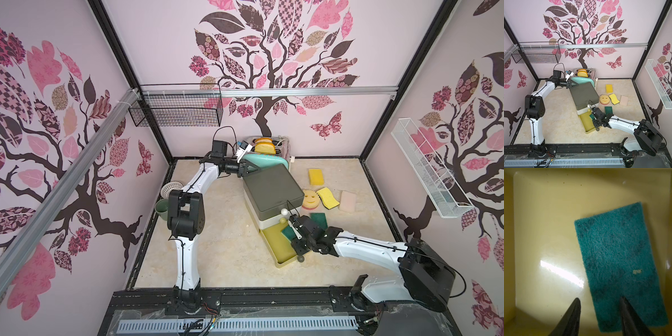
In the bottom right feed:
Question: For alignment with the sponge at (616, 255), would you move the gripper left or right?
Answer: right

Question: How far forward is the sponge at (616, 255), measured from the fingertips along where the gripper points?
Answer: 1.8 cm

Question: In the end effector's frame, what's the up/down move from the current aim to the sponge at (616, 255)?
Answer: up by 4.2 cm

